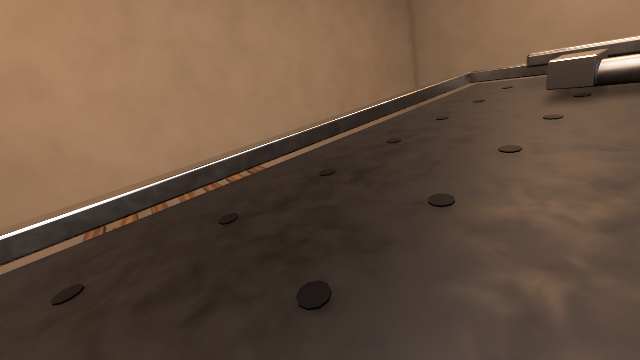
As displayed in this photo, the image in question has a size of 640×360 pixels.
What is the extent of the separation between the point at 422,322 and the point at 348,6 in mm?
2841

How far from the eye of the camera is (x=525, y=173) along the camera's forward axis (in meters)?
0.404

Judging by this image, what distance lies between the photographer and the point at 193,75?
183.4cm

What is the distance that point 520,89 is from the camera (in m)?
0.967

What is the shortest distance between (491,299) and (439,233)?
0.329 ft

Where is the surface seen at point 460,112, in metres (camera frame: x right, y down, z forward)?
(0.439, -0.211, 0.841)

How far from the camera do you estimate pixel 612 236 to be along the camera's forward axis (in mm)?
257

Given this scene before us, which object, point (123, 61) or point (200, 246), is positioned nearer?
point (200, 246)

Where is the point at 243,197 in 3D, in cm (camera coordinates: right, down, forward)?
(-15.9, 3.6, 56.2)

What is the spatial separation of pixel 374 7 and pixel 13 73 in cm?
272.0

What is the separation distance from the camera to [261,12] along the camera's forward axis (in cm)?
202.8

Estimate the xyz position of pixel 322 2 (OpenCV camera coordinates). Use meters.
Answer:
(0.021, -1.524, 2.315)

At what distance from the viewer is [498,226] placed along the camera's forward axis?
0.306 metres

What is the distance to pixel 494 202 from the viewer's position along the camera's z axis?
351 millimetres

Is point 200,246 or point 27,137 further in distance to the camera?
point 27,137

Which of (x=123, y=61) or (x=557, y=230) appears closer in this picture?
(x=557, y=230)

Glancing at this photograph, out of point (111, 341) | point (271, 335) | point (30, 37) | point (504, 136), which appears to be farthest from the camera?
point (30, 37)

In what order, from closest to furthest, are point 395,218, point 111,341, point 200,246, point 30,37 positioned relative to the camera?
1. point 111,341
2. point 395,218
3. point 200,246
4. point 30,37

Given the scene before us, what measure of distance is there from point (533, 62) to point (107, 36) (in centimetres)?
212.1

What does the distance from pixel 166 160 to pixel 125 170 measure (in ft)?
0.777

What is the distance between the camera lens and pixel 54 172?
151.2cm

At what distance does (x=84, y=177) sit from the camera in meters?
1.591

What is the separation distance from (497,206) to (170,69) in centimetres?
199.5
